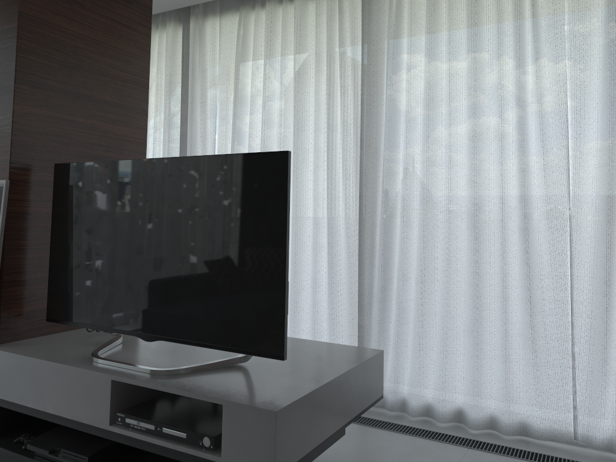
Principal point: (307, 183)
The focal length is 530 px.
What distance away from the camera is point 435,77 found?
2.93 meters

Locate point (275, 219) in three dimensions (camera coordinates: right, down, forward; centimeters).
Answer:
(-11, 12, 182)

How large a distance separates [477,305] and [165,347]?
1544 millimetres

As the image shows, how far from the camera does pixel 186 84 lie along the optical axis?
3.87 metres

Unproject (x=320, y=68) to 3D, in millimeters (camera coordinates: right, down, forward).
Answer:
(77, -723, 3334)

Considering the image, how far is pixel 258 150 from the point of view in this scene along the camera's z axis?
3.56m

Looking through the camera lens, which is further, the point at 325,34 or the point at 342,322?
the point at 325,34

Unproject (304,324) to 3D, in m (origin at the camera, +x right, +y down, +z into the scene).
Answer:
(-0.02, 0.87, 3.28)

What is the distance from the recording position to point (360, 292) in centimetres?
307

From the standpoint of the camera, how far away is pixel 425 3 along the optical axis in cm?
304

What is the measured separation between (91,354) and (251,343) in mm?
697

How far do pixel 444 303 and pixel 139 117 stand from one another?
1.95m

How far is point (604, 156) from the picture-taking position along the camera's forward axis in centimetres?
250

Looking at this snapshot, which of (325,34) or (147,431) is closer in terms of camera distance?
(147,431)

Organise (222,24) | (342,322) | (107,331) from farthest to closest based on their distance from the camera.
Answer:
(222,24)
(342,322)
(107,331)

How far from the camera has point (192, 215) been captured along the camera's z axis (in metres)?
1.99

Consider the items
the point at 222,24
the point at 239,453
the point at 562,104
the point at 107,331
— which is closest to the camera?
the point at 239,453

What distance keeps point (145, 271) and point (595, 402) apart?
2.11m

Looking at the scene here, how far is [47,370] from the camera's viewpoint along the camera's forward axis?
201 cm

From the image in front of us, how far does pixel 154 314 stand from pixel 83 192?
0.65m

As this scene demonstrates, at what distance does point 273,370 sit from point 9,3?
1.99 m

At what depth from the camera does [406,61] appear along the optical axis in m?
3.04

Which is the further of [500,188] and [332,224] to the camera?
[332,224]
